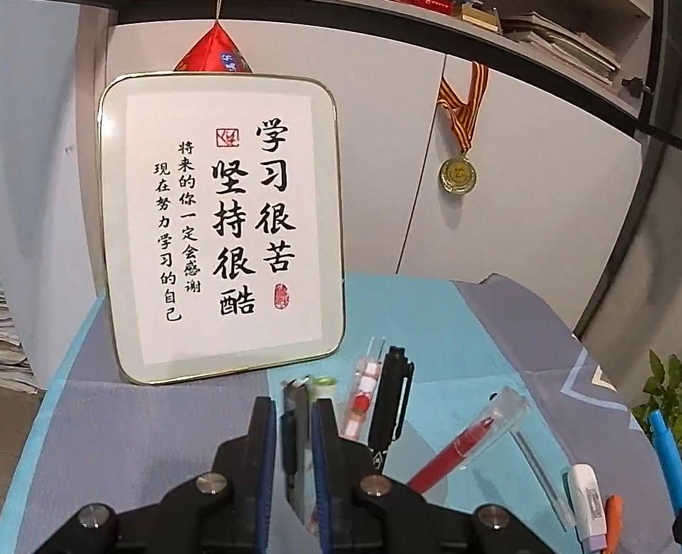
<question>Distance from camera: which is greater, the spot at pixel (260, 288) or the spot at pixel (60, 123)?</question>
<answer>the spot at pixel (60, 123)</answer>
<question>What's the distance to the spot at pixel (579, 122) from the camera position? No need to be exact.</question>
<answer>23 inches</answer>
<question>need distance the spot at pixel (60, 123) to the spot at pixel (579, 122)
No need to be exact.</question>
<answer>35 inches</answer>
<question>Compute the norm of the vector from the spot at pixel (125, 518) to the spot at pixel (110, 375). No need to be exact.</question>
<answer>10 inches</answer>
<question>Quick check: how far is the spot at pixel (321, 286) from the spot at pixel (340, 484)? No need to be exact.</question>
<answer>10 inches</answer>
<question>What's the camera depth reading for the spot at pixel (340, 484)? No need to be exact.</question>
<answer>3 inches</answer>
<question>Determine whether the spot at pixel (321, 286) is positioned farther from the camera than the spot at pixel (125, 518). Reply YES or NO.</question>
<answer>YES</answer>
